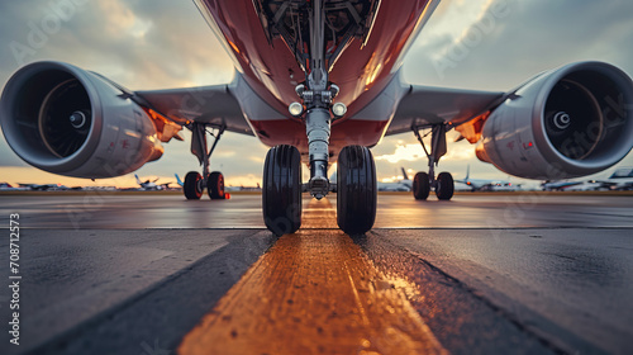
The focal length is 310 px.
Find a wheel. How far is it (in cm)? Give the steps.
Pixel: (356, 190)
Edge pixels: (356, 146), (356, 233)
Apparent size = 233 - 146 = 87 px
True size ≈ 82.7 cm
Distance from the camera = focal length * true size / apparent size = 310 * 82.7 / 87 = 294.7 cm
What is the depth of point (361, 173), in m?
2.966
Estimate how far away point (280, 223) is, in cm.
295.7
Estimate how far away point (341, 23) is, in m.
3.266
